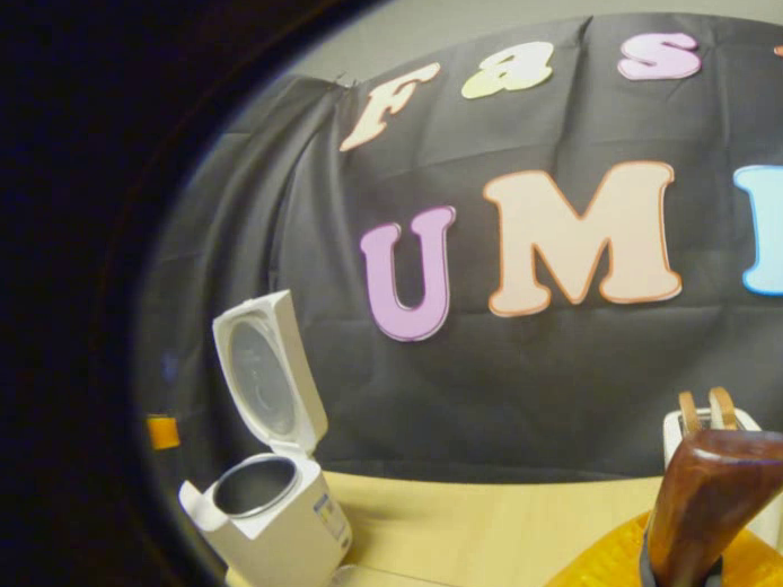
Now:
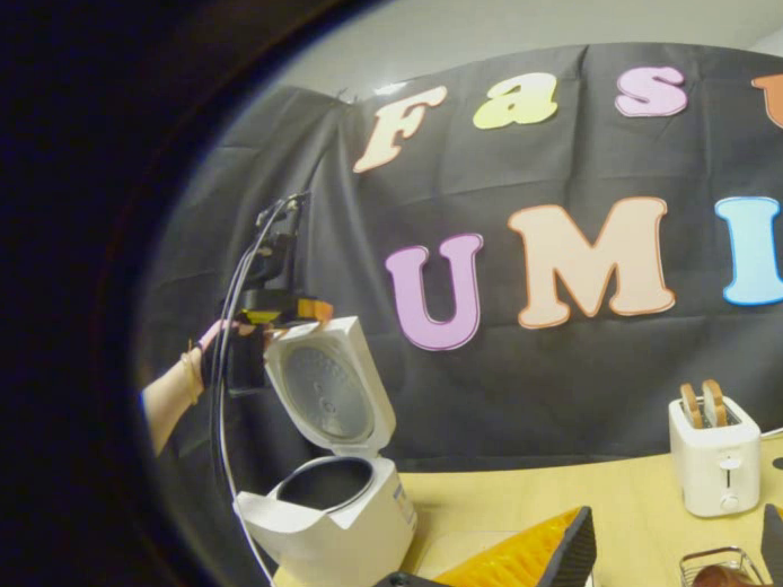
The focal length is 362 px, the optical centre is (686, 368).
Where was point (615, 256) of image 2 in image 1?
[608, 230]
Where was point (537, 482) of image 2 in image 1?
[499, 504]
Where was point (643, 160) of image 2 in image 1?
[647, 124]
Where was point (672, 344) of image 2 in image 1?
[679, 341]
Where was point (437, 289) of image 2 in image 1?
[407, 270]
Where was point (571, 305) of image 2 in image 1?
[552, 288]
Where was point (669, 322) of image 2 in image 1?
[676, 313]
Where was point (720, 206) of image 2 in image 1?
[739, 175]
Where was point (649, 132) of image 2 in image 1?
[655, 95]
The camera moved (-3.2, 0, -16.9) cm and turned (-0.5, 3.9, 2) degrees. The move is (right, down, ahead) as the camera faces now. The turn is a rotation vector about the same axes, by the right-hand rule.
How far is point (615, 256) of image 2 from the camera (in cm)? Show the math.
Match in image 1: (608, 230)
Lens distortion: too large to triangulate
Depth ≈ 76.0 cm
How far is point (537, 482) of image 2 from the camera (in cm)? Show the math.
Match in image 1: (499, 504)
Lens distortion: too large to triangulate
Depth ≈ 64.1 cm
